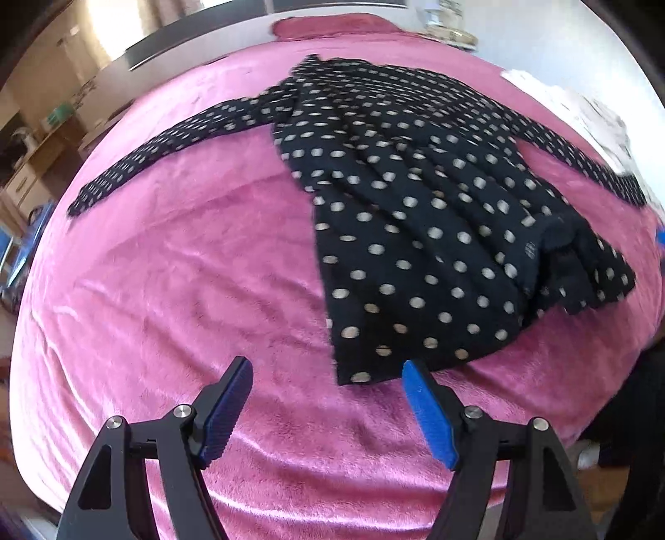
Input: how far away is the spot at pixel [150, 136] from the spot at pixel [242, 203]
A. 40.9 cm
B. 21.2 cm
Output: A
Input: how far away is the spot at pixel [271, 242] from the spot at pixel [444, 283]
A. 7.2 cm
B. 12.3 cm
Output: B
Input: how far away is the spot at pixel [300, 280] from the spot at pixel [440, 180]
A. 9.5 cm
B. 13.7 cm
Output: B
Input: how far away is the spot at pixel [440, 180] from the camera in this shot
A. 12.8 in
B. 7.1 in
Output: B
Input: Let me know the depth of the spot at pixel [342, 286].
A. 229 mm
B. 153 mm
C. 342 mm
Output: B
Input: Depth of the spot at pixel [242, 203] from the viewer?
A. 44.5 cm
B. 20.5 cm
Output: B
